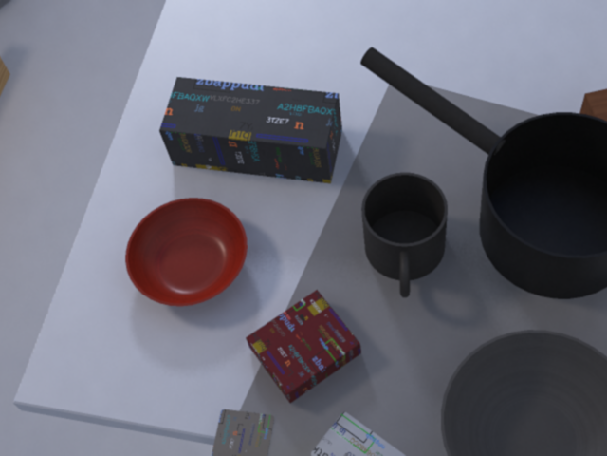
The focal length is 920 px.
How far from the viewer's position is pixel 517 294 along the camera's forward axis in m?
0.948

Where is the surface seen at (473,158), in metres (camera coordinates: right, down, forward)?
(0.192, -0.079, 1.036)

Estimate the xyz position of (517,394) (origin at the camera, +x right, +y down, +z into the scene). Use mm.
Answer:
(208, 162, 890)

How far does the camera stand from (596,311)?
36.62 inches

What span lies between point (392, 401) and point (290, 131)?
1.002 ft

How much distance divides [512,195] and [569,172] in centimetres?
7.0

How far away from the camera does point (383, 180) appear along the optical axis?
0.944 meters

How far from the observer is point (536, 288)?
93.3 centimetres

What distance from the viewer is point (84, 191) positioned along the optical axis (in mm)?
2201

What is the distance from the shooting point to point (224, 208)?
3.283ft

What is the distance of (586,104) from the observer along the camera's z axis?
1.001m

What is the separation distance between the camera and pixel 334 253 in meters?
0.993

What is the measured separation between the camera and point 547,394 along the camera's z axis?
2.909 ft

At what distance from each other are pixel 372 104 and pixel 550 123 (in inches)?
8.91

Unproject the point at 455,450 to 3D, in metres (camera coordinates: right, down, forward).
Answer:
(0.139, 0.203, 0.837)

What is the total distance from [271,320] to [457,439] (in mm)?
218
